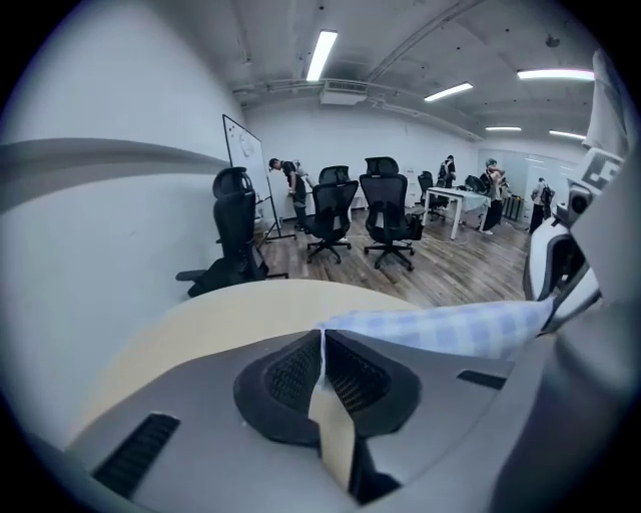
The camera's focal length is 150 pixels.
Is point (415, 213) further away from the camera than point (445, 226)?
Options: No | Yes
No
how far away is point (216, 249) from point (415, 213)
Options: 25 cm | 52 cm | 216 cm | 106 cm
216 cm
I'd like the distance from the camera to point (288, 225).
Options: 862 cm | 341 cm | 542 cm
341 cm
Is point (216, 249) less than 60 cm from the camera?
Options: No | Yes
No
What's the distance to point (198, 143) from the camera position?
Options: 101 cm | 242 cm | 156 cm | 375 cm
101 cm
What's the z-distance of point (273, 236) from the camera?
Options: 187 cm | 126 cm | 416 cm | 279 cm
279 cm
